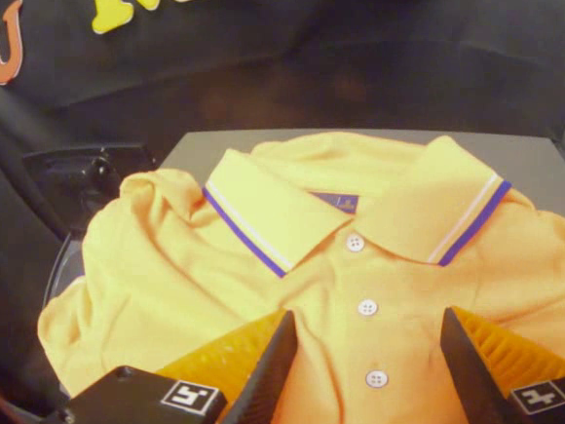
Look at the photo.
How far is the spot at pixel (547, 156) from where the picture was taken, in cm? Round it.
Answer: I'd estimate 18 cm.
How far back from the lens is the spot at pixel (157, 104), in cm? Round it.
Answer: Its depth is about 64 cm.
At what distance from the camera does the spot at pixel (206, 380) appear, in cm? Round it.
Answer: 8 cm from the camera.
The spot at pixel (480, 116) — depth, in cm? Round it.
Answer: Looks like 50 cm.
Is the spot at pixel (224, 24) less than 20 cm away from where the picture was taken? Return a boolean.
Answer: false
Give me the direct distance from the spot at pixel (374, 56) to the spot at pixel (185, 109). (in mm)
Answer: Roughly 421 mm in a straight line.
